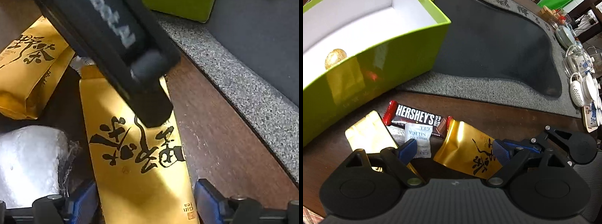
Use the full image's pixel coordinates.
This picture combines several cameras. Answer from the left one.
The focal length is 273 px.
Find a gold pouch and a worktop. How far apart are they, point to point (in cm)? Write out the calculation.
Gold pouch: pixel (145, 180), depth ~ 13.7 cm
Worktop: pixel (226, 144), depth ~ 18.5 cm
Offset across the image ~ 5.8 cm
Depth offset = 18.5 - 13.7 = 4.8 cm
Straight-line distance = sqrt(offset across the image**2 + depth offset**2) = sqrt(5.8**2 + 4.8**2) = 7.5 cm
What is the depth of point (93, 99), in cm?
15.0
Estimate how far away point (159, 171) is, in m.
0.14
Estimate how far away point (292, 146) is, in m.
0.18
